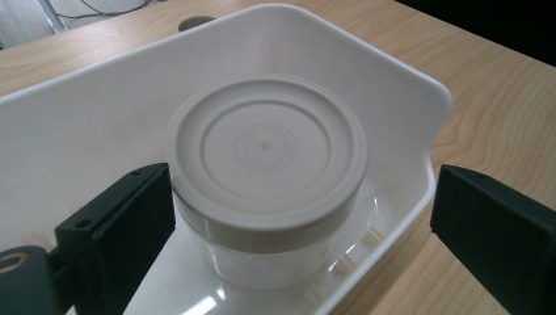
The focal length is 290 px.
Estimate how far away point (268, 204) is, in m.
0.095
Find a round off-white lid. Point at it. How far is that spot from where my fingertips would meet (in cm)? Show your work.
Where the fingertips would meet: at (302, 176), depth ≈ 11.4 cm
Round off-white lid: at (265, 141), depth ≈ 11.5 cm
Ahead = object depth − fingertip depth = 11.5 − 11.4 = 0.1 cm
Right of the fingertips ≈ -1.5 cm
Down from the fingertips ≈ -1.4 cm
Straight-line distance = √(ahead² + right² + down²) = √(0.1² + (-1.5)² + (-1.4)²) = 2.1 cm
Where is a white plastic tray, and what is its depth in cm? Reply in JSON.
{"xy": [84, 122], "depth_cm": 14.2}
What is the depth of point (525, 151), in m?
0.231
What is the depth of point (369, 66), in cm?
15.4
